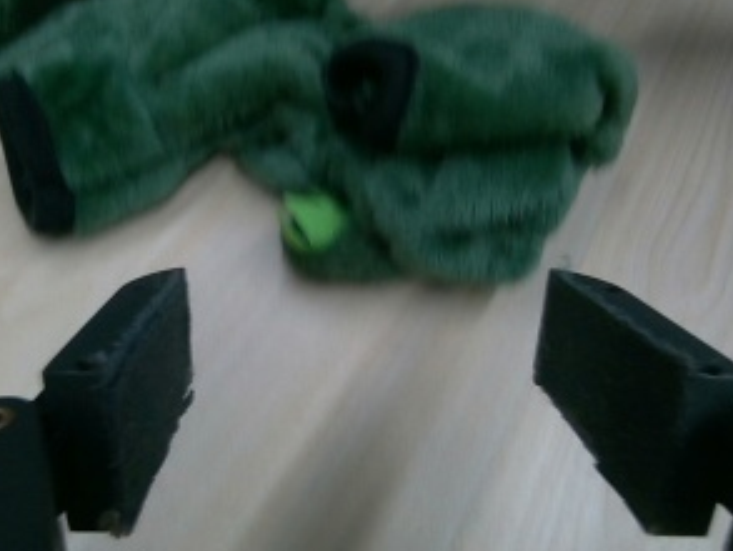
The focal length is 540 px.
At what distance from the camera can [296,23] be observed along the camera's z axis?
18.5 cm

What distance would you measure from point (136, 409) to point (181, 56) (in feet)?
0.445

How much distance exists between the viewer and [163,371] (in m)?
0.082

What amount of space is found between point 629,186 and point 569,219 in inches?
1.21

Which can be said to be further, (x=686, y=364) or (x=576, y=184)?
(x=576, y=184)

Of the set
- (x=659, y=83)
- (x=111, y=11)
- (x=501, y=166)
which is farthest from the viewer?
(x=659, y=83)

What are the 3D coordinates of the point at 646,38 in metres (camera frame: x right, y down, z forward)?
(0.127, -0.108, 0.257)

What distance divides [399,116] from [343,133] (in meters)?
0.021

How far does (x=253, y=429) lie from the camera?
0.493 ft

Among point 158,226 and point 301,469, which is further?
point 158,226

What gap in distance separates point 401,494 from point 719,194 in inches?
6.46

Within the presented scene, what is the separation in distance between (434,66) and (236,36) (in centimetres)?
7.1

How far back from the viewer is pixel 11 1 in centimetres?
19.4

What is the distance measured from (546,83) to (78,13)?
164 millimetres

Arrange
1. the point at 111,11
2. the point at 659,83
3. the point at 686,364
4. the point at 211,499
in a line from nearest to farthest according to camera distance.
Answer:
the point at 686,364
the point at 211,499
the point at 111,11
the point at 659,83

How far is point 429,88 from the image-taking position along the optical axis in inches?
6.08

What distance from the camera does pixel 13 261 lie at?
16.7 centimetres

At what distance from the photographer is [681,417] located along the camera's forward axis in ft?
0.235

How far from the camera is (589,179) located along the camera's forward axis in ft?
0.690

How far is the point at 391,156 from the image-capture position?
164mm

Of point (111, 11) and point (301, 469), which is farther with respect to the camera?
point (111, 11)

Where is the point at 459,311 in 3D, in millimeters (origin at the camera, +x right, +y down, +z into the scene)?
(29, 11, 176)

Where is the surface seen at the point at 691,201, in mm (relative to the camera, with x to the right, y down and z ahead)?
(119, -27, 209)
